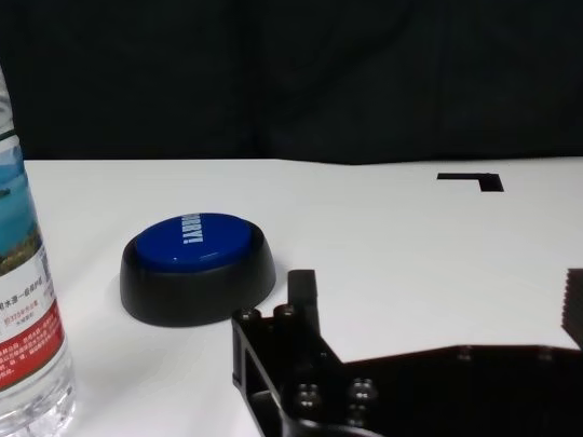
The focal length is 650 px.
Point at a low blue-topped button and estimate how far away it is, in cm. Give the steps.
Location: (187, 243)
Edges: (136, 251), (250, 234)
Apparent size = sqrt((250 - 136)^2 + (251 - 234)^2) = 115 px
Physical size: about 6.3 cm
Distance from the camera = focal length * physical size / apparent size = 650 * 6.3 / 115 = 35.6 cm
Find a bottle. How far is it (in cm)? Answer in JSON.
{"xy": [0, 360], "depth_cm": 23.7}
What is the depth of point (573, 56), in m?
0.510
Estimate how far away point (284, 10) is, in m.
0.547
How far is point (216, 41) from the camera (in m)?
0.581
